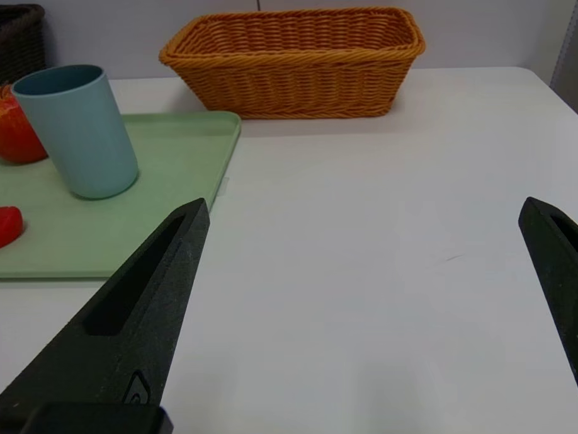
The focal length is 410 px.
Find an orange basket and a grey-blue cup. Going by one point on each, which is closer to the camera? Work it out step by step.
Orange basket: pixel (294, 64), depth ≈ 42.8 cm
Grey-blue cup: pixel (62, 94), depth ≈ 31.0 cm
Compare the depths: 31.0 < 42.8
Closer to the camera: grey-blue cup
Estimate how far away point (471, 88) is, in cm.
55.7
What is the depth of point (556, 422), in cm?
21.6
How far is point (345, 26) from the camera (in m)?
0.56
